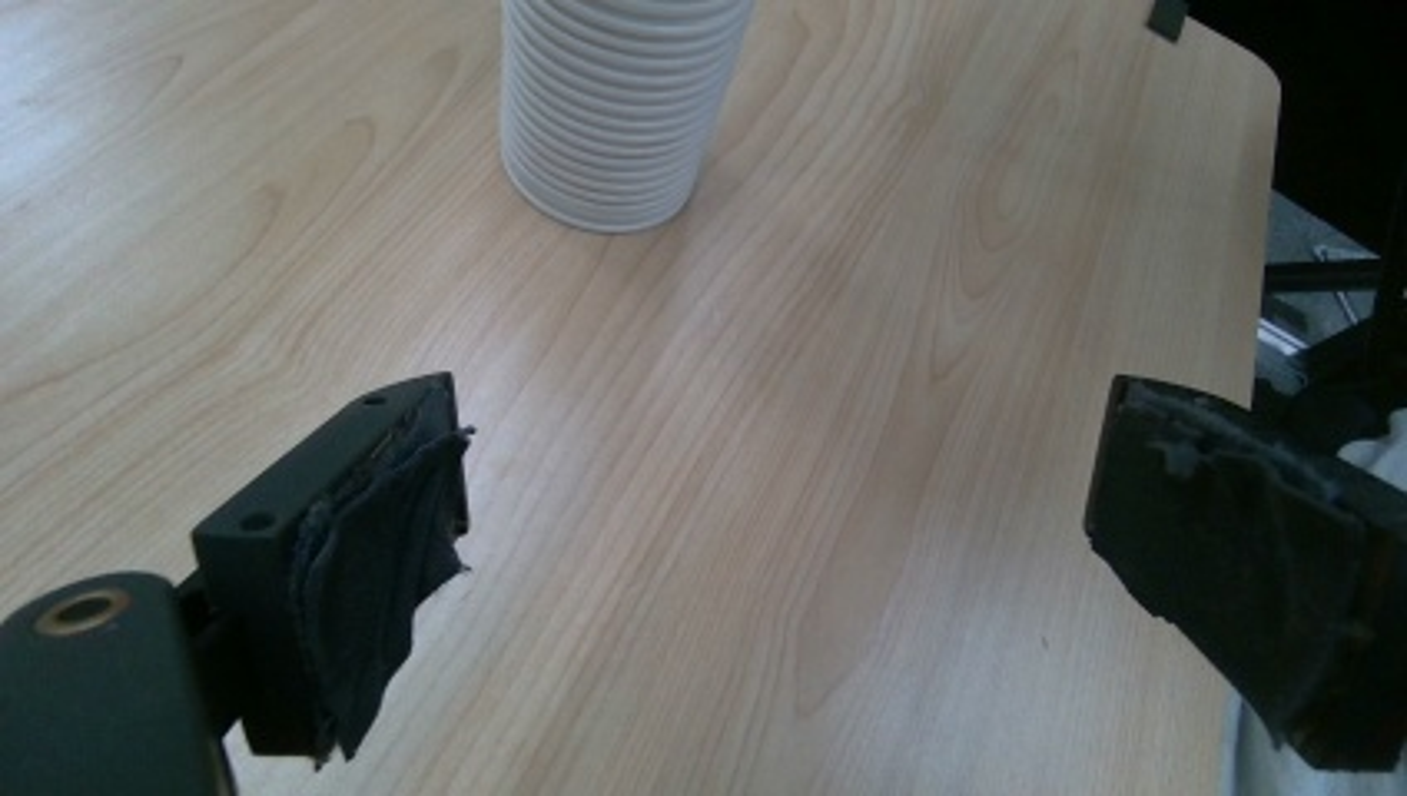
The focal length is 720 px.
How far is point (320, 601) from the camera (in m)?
0.066
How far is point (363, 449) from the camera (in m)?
0.076
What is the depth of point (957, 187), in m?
0.313
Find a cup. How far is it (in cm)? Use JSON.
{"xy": [618, 64], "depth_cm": 19.7}
